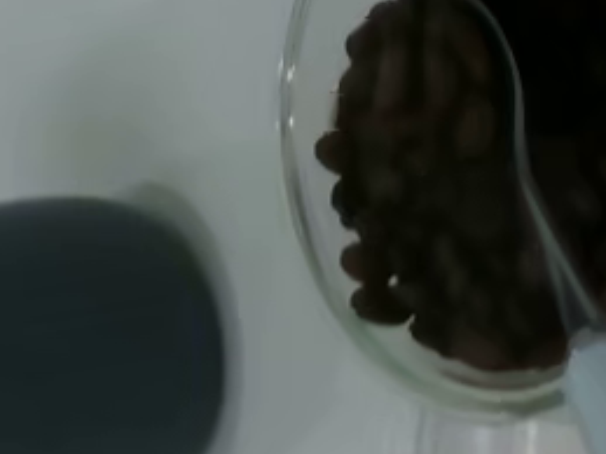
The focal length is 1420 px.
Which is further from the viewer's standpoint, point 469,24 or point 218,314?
point 218,314

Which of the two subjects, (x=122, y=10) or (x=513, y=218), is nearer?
(x=513, y=218)

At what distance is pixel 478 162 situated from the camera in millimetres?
219

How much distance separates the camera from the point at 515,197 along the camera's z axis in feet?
0.70

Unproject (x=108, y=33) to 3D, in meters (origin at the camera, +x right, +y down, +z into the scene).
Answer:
(-0.059, -0.059, 0.431)

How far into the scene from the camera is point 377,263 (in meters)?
0.23

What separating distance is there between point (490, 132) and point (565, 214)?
1.8 centimetres

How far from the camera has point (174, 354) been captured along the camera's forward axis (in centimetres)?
37.7

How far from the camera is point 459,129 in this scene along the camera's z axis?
0.22m

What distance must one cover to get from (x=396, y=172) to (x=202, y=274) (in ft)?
0.56

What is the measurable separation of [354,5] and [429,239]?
0.04 metres

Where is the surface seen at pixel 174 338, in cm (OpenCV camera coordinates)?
(-3.4, 3.0, 37.8)

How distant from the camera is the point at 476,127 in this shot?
21.6 centimetres

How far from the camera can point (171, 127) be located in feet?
1.33

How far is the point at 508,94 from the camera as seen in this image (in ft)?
0.70

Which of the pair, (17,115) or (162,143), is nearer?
(162,143)

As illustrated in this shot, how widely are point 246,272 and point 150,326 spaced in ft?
0.10
